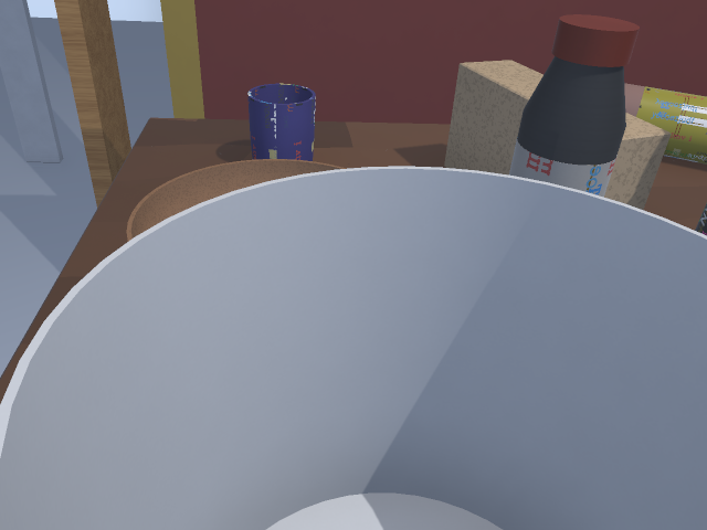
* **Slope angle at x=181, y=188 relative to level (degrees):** 81°
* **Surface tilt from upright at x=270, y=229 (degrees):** 0°
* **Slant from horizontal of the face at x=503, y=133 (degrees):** 90°
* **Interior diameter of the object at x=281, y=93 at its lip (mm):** 39 mm
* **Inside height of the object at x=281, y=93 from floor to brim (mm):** 46 mm
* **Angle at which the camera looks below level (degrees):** 33°
